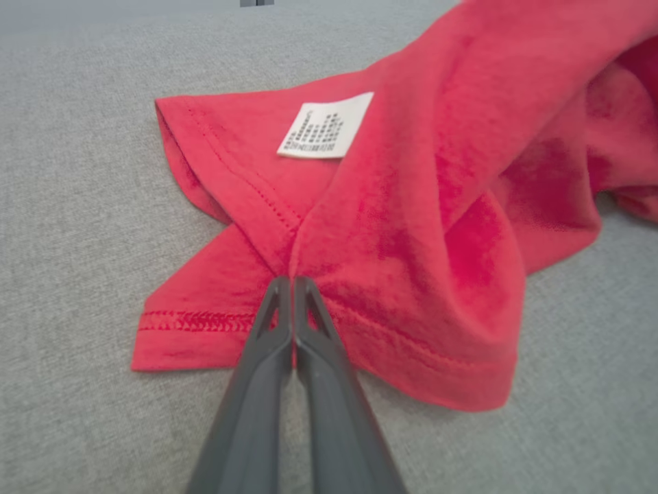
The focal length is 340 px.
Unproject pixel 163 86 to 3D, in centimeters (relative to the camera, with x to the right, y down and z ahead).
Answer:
(-9.6, -9.4, 19.0)

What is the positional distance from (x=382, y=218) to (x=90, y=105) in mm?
171

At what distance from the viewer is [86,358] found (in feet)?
0.322

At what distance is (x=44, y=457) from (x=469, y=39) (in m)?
0.187

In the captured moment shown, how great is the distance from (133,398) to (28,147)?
0.133 metres

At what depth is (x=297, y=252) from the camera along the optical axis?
112 mm

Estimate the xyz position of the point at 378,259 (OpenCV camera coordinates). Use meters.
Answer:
(0.015, 0.004, 0.106)

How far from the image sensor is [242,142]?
151 millimetres

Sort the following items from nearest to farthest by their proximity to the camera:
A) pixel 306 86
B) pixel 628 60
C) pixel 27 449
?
pixel 27 449
pixel 628 60
pixel 306 86

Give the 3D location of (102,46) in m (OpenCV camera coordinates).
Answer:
(-0.153, -0.137, 0.216)

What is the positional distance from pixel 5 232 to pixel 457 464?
0.603 ft

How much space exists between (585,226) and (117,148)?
0.720 feet

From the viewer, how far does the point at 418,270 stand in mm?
100

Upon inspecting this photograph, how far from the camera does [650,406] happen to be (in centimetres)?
13.8

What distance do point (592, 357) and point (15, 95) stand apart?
12.26 inches

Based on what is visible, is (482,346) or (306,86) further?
(306,86)

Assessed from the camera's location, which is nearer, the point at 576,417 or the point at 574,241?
the point at 576,417

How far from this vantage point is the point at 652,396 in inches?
5.54

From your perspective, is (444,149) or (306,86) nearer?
(444,149)

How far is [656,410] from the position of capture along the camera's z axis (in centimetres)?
13.8

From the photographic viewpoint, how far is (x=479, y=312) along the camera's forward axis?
0.349ft

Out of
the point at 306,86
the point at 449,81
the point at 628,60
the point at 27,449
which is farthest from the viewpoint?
the point at 306,86

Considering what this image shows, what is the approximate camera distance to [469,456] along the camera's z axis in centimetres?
11.1
